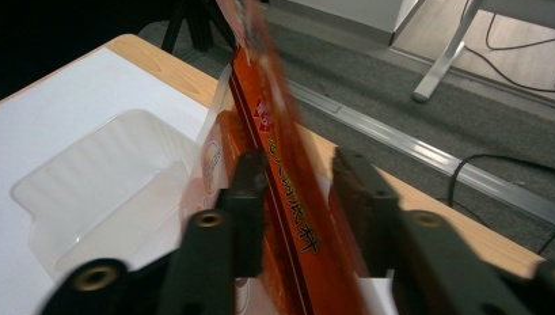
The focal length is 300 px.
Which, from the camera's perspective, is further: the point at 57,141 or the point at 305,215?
the point at 57,141

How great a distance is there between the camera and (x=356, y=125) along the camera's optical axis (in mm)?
1229

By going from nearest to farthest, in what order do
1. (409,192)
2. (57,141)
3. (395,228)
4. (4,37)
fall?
(395,228) < (409,192) < (57,141) < (4,37)

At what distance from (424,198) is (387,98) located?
1075mm

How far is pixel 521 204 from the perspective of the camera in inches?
39.96

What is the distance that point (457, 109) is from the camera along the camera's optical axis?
1.273 m

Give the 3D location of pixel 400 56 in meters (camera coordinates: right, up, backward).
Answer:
(0.617, 0.506, -1.476)

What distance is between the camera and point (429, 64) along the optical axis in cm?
143.8

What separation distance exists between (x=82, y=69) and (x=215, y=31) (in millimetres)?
1271

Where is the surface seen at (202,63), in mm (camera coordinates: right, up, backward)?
(-381, 481, -1494)

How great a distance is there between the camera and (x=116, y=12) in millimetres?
1200

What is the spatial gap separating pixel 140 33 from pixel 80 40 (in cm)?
40.2

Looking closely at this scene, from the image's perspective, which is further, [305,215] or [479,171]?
[479,171]

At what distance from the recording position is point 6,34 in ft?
2.962

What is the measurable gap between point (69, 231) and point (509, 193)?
1.269m

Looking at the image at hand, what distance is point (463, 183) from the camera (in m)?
1.061

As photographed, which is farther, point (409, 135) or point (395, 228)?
point (409, 135)

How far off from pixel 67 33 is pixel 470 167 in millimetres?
1566

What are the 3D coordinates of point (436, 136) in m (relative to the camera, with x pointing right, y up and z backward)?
(0.637, 0.085, -1.188)

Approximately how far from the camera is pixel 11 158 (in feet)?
1.169

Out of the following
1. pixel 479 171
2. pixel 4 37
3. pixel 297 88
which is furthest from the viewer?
pixel 297 88

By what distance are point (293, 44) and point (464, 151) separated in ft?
3.116

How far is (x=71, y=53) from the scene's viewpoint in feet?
3.618
